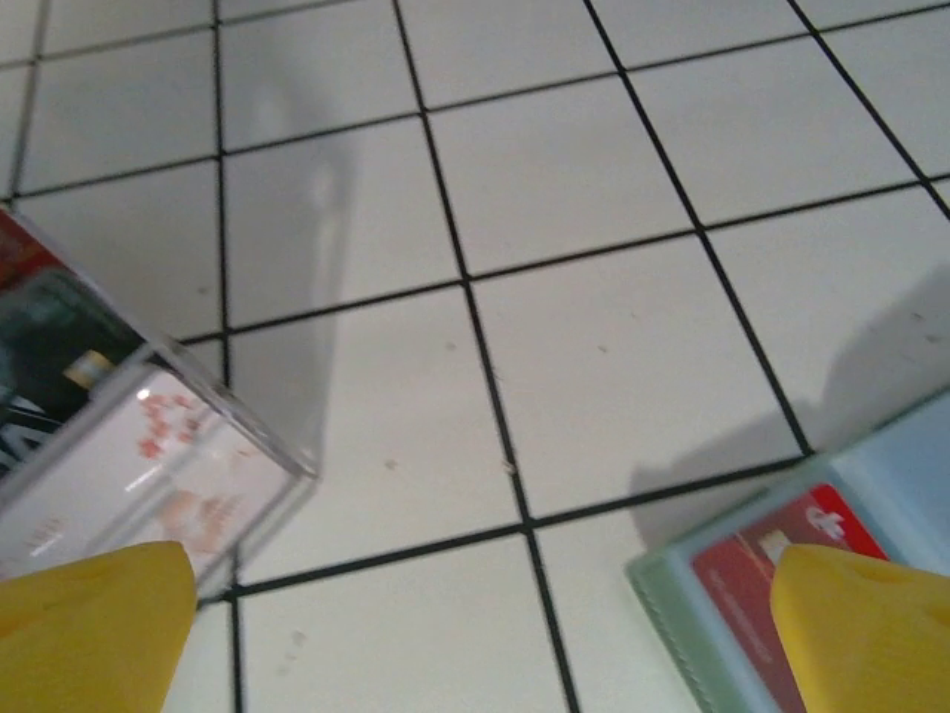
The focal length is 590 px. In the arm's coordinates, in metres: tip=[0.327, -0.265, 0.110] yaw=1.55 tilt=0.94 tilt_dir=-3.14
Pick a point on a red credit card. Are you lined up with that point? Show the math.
Red credit card: at (734, 571)
Spot straight below the gripper: (487, 616)
Error right in the picture ≈ 0.075 m
Error up in the picture ≈ 0.012 m
Picture right, in the arm's axes = (cos(yaw), sin(yaw)) = (cos(1.55), sin(1.55)) = (0.021, 1.000)
Picture up, in the arm's axes = (-sin(yaw), cos(yaw)) = (-1.000, 0.021)
Move = error right × picture right + error up × picture up = 0.075 × (0.021, 1.000) + 0.012 × (-1.000, 0.021) = (-0.010, 0.075) m
Goal = tip + move = (0.327, -0.265) + (-0.010, 0.075) = (0.317, -0.190) m
Distance to move = √((-0.010)² + 0.075²) = 0.076 m
Lined up (within 0.02 m)? 0.076 ≥ 0.02, so no
